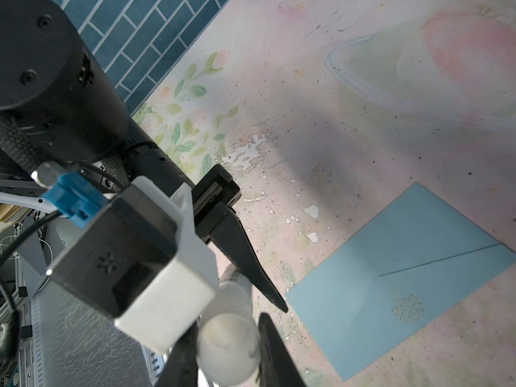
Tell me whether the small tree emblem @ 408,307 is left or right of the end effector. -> right
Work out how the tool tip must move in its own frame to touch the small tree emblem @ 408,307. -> 21.4 centimetres right; 13.6 centimetres down; 11.4 centimetres forward
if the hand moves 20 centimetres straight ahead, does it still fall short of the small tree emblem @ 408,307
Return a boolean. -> false
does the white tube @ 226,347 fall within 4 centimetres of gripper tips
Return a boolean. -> true
